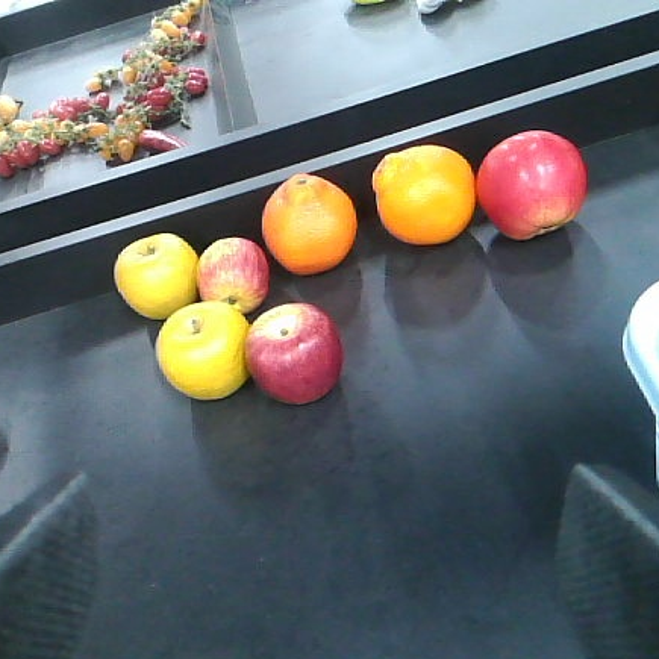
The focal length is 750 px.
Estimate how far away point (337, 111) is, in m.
0.816
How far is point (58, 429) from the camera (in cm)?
65.8
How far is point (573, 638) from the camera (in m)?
0.433
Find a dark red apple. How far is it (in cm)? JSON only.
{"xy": [532, 178], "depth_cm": 63.7}
